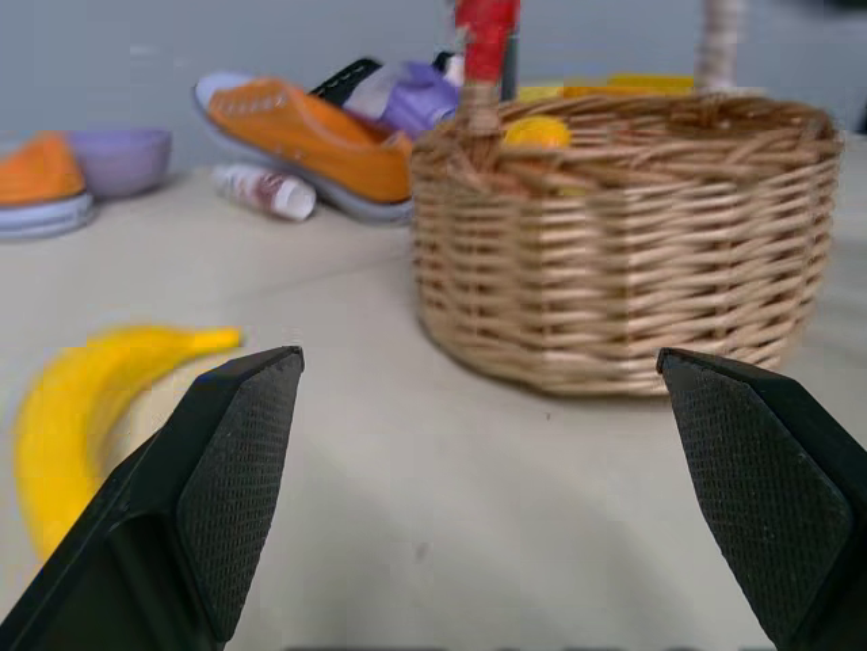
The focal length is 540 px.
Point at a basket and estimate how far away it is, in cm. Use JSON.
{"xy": [675, 229], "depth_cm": 18.9}
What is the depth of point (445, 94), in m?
0.448
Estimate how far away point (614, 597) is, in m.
0.153
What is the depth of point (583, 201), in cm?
18.9
